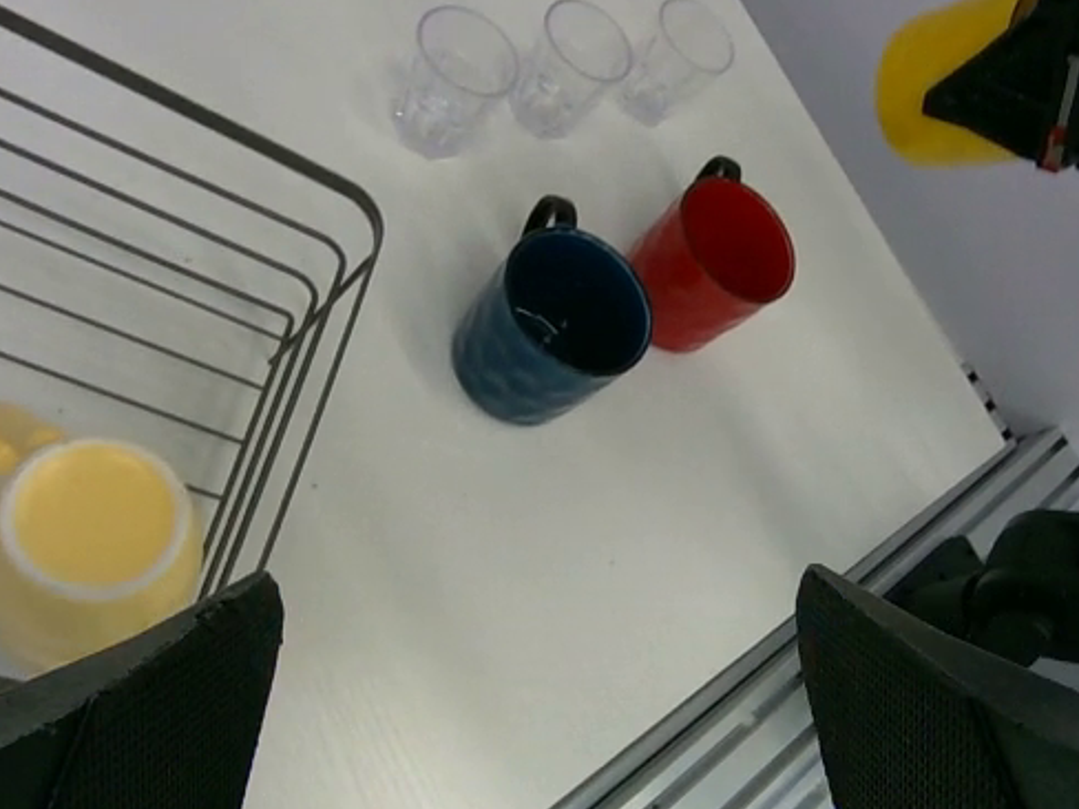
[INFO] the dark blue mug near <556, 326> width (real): 9 cm.
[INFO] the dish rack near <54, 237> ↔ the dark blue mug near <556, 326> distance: 27 cm.
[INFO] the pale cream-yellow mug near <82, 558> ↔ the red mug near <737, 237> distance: 45 cm.
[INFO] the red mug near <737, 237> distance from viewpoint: 57 cm.
